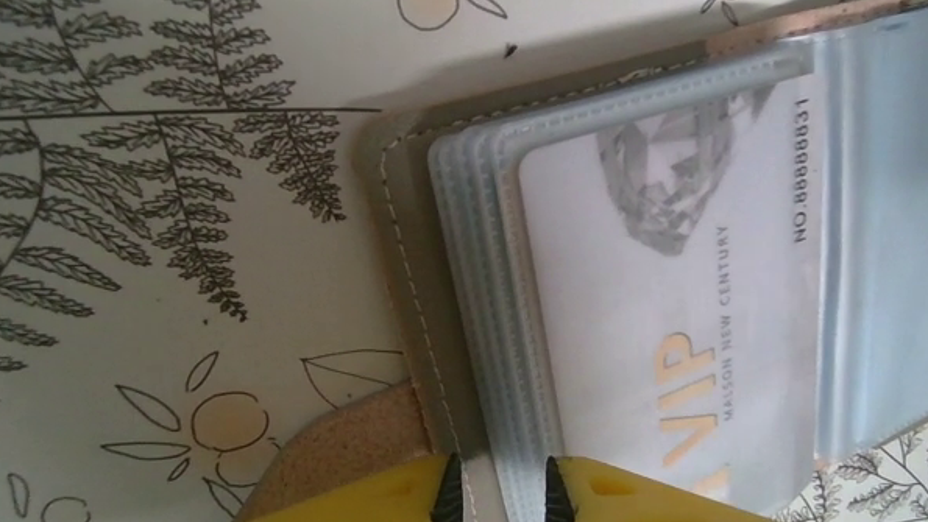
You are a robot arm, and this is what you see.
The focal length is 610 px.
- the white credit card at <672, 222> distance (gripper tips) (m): 0.048
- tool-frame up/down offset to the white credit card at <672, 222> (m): up: 0.036
